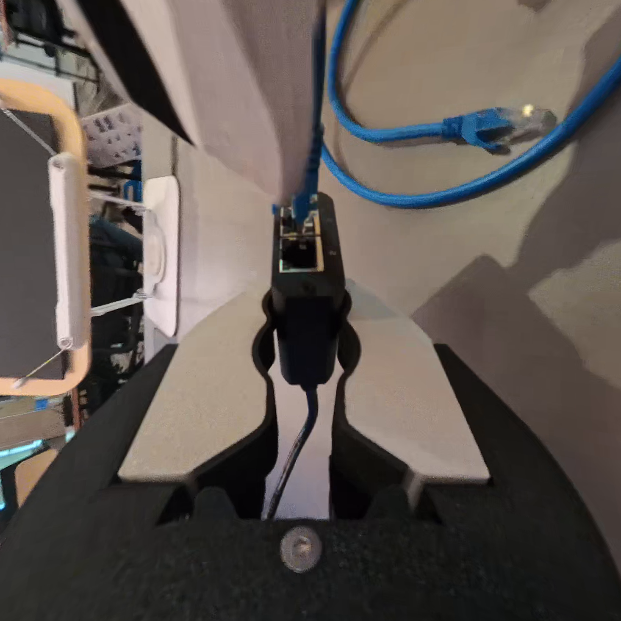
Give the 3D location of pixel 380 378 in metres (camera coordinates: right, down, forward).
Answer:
(0.017, 0.016, 0.083)

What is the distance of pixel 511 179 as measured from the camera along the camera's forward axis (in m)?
0.146

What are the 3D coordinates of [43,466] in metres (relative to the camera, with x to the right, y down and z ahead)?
(-1.767, 1.029, 2.229)

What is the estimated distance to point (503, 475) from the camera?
6.3 centimetres

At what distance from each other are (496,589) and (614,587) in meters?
0.019

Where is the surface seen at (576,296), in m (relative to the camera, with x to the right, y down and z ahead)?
(0.101, -0.005, 0.131)

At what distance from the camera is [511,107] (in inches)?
5.67

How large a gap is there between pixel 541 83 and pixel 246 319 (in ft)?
0.484

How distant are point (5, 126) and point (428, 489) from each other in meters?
0.477

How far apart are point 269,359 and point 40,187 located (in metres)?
0.391

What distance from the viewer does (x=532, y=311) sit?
0.469ft

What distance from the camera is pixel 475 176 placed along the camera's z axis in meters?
0.157

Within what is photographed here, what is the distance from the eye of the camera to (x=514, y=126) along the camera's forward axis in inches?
5.63

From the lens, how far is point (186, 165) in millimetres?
426

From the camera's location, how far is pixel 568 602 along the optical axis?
1.86 inches

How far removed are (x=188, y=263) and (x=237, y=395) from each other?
39.6cm

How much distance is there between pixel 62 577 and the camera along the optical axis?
1.92 inches

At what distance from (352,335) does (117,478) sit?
0.063m
